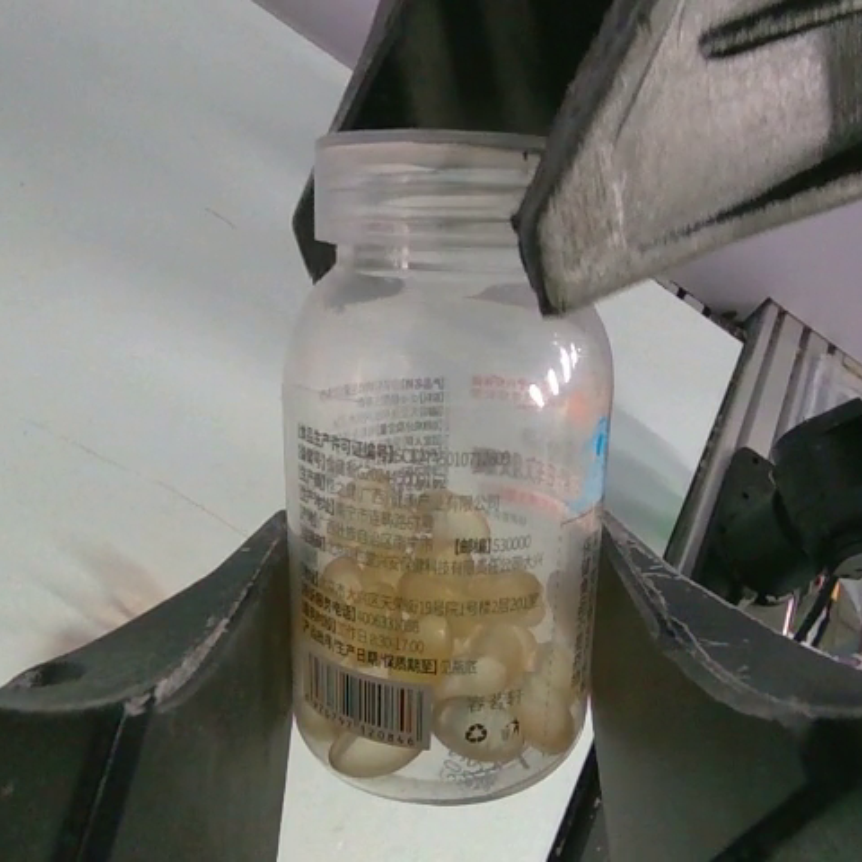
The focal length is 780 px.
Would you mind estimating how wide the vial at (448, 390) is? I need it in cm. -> 4.6
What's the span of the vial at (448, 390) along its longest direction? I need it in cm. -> 8.8
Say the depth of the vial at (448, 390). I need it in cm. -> 9.9
